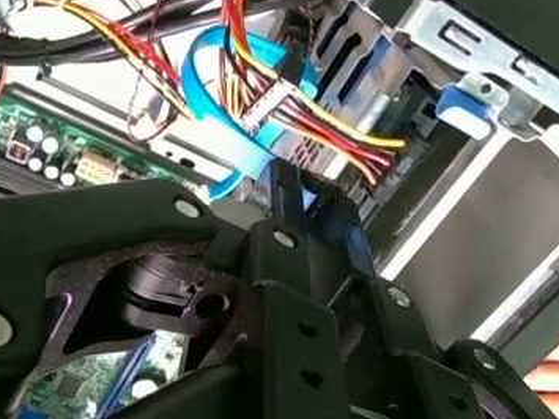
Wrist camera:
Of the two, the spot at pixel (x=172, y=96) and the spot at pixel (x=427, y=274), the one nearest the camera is the spot at pixel (x=172, y=96).
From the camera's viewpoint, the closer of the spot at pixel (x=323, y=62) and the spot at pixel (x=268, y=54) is the spot at pixel (x=268, y=54).
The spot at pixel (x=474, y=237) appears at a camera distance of 292 mm.
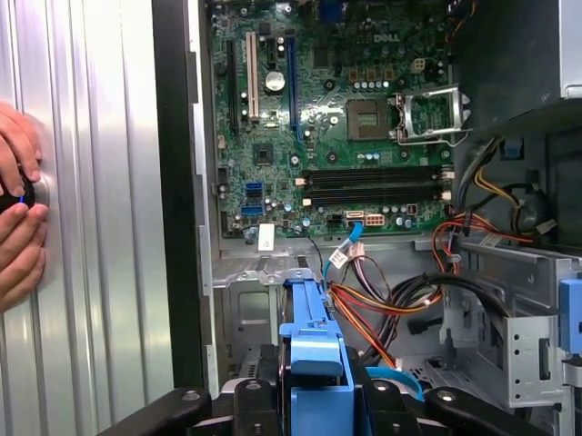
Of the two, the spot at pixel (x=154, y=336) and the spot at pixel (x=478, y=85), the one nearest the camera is the spot at pixel (x=478, y=85).
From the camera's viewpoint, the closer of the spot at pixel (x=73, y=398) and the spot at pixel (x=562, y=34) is the spot at pixel (x=562, y=34).
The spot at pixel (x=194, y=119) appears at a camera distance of 221 mm.
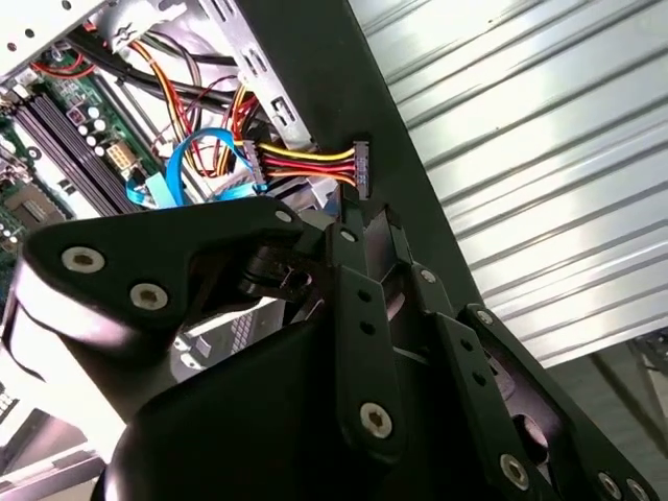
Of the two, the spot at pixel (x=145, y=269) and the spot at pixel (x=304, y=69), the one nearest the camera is the spot at pixel (x=145, y=269).
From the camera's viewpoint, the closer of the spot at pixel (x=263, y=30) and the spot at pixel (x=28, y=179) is the spot at pixel (x=263, y=30).
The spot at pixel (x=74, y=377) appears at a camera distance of 68 mm.
